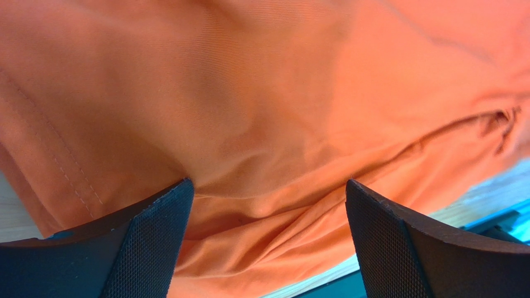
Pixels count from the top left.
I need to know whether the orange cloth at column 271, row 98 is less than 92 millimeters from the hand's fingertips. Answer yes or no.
yes
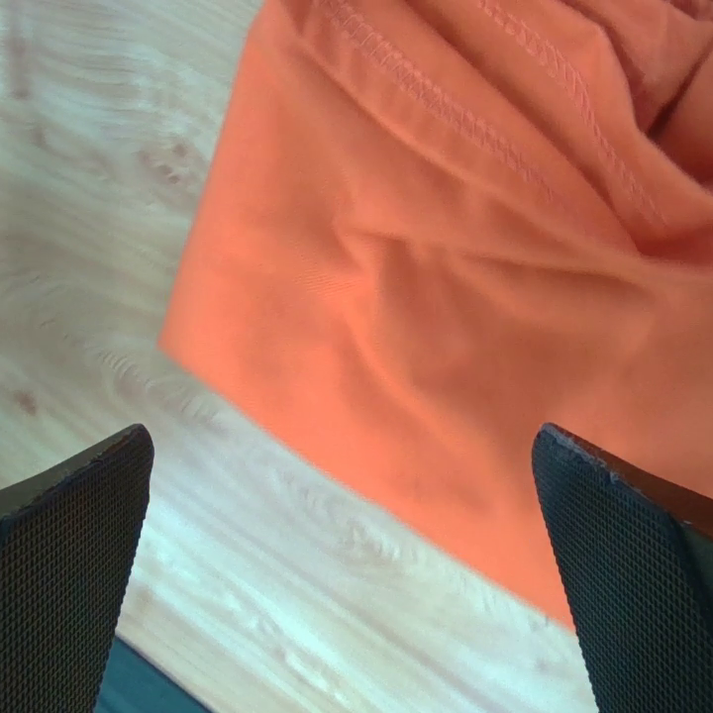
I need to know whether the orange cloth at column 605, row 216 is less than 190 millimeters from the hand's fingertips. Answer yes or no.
yes
